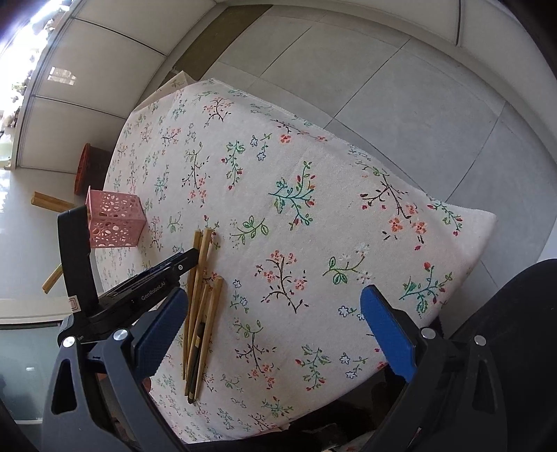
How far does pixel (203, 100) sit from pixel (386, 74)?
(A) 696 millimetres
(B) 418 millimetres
(B)
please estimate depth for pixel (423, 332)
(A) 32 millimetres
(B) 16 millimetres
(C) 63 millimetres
(C)
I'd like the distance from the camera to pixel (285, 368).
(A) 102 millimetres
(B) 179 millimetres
(B)
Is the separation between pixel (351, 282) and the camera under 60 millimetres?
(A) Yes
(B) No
(B)
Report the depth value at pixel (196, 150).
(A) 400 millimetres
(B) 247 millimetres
(B)
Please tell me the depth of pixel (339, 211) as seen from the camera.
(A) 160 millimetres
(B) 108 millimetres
(A)
